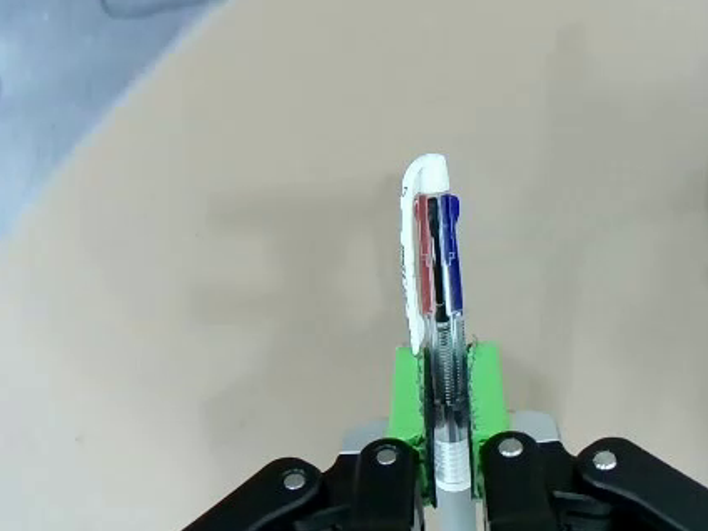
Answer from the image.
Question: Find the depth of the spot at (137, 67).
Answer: ~1.190 m

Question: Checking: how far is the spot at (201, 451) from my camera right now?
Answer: ~0.232 m

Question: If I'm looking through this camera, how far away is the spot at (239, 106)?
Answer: ~0.219 m

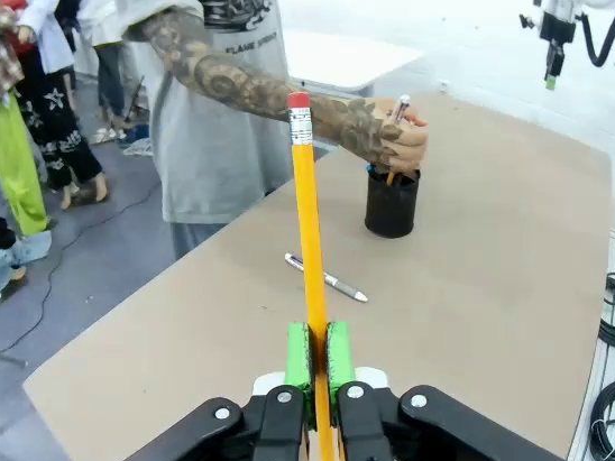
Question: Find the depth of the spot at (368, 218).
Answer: ~0.645 m

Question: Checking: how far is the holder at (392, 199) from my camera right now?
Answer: ~0.593 m

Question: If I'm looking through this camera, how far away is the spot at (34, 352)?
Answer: ~1.489 m

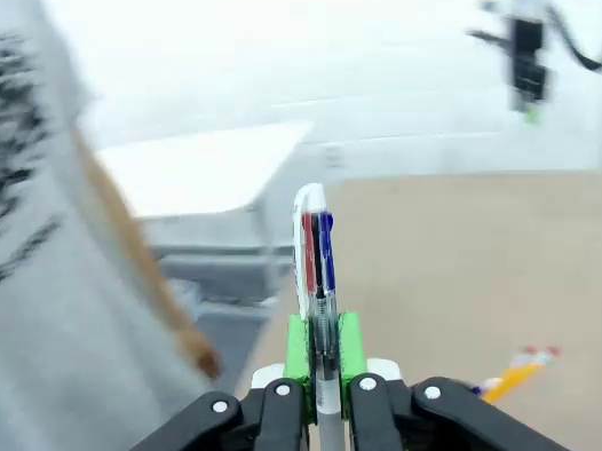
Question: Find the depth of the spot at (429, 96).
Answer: ~1.588 m

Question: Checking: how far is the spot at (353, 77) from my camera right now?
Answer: ~1.636 m

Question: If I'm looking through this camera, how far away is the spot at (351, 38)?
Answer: ~1.548 m

